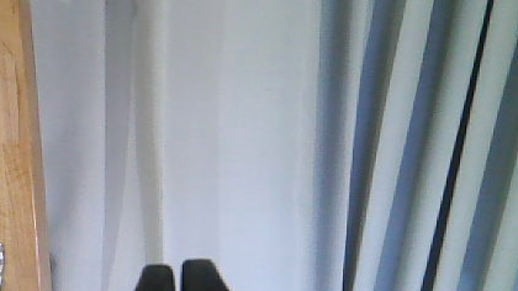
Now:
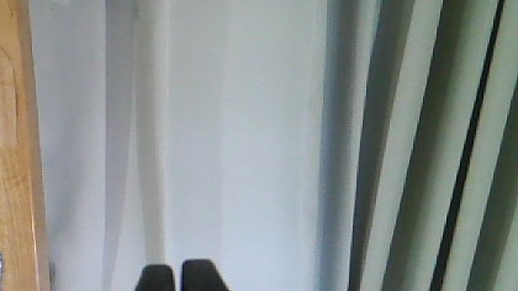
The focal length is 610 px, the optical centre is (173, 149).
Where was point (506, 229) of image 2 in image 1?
[497, 223]
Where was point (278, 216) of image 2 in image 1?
[273, 209]
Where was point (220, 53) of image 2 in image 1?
[216, 50]
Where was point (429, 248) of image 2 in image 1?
[422, 241]
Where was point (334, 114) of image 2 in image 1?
[329, 109]
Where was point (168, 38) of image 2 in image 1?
[166, 35]
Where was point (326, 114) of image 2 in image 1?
[320, 109]
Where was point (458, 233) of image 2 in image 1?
[450, 227]
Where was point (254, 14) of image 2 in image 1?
[250, 11]
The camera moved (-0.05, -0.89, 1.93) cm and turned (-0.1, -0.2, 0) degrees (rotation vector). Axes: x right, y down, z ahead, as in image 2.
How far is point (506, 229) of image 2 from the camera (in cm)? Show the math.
Match in image 1: (497, 223)
Lens distortion: small
Corrected for the turn = (497, 223) rotated by (0.1, 0.2, 0) degrees = (500, 222)
Shift in y = 222 - 229 = -7 px, too small to triangulate
Depth by eye ≈ 102.1 cm
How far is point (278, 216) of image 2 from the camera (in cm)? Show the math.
Match in image 1: (273, 209)
Lens distortion: small
Corrected for the turn = (273, 209) rotated by (0.1, 0.2, 0) degrees = (275, 208)
Shift in y = 208 - 216 = -8 px, too small to triangulate
Depth by eye ≈ 87.5 cm
